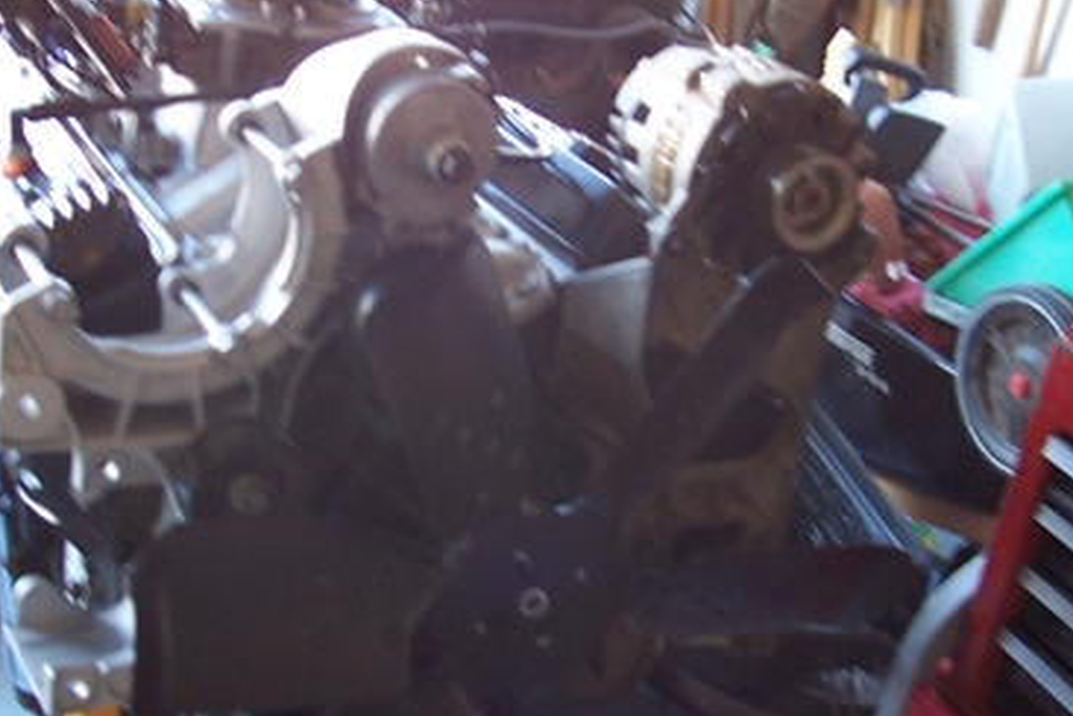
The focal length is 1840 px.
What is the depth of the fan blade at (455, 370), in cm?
97.2
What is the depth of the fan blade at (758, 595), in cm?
113.8
